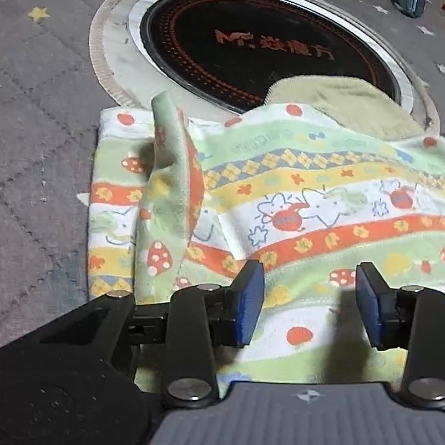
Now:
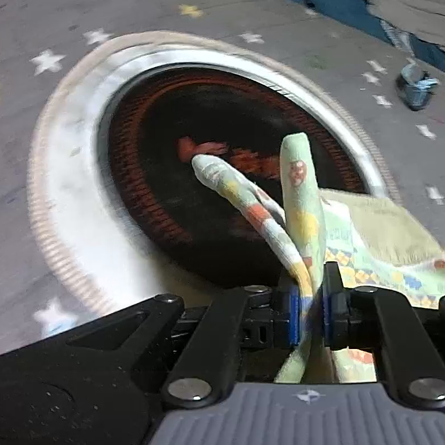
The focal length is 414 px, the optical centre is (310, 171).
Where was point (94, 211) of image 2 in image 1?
[150, 73]
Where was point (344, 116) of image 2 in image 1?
[349, 17]
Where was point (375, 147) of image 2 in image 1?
[382, 37]
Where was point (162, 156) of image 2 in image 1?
[201, 41]
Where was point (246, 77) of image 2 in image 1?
out of view
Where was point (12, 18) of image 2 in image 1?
out of view
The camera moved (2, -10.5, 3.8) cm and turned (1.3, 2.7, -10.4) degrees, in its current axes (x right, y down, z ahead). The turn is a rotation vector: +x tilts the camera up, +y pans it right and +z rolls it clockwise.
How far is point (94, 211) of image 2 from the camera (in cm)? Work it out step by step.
In image 1: (150, 73)
Lens distortion: too large to triangulate
Estimated depth ≈ 22.1 cm
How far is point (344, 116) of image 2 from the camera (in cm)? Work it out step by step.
In image 1: (349, 17)
Lens distortion: too large to triangulate
Estimated depth ≈ 43.3 cm
